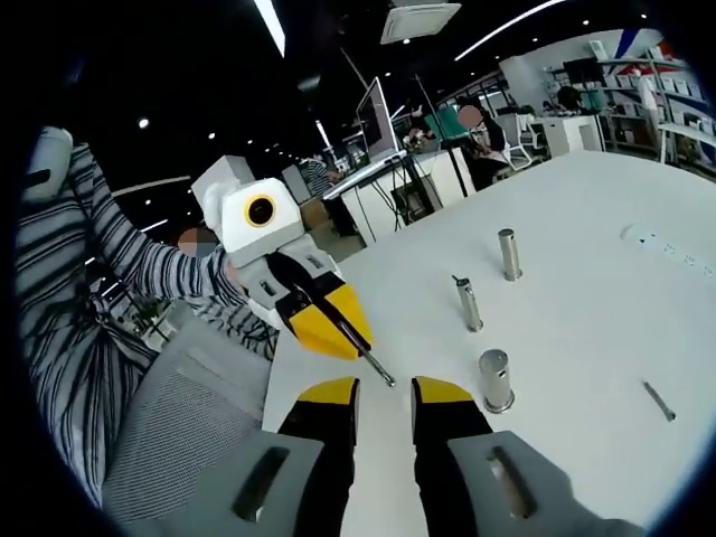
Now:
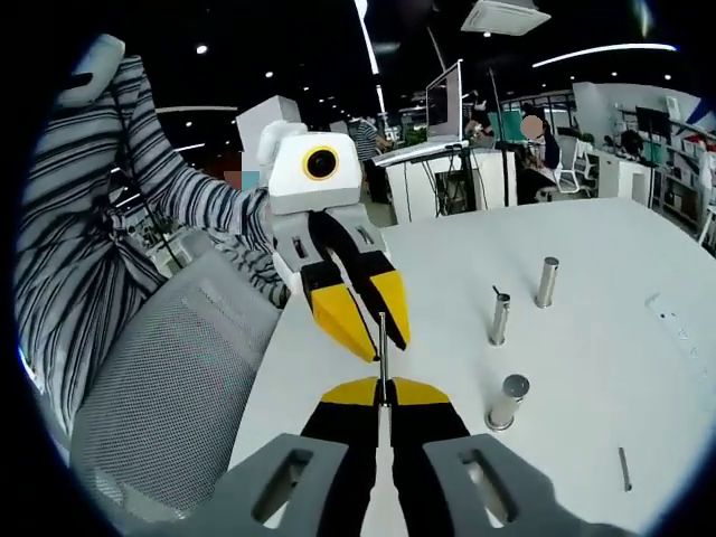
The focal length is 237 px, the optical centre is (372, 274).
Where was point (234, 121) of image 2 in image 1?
[190, 190]
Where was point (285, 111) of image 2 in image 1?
[235, 168]
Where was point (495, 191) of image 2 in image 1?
[451, 190]
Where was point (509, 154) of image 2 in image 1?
[455, 151]
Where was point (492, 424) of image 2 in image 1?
[492, 407]
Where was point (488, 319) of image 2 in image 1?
[460, 309]
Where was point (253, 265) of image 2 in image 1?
[240, 329]
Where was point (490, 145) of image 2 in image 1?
[435, 148]
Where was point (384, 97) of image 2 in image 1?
[325, 131]
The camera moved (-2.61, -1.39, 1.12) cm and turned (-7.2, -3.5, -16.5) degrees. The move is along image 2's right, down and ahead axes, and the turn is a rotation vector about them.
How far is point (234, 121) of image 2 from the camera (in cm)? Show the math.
Same point in image 1: (190, 190)
Lens distortion: too large to triangulate
Estimated depth ≈ 315.4 cm
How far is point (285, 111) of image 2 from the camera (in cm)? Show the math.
Same point in image 1: (235, 168)
Lens distortion: too large to triangulate
Estimated depth ≈ 320.1 cm
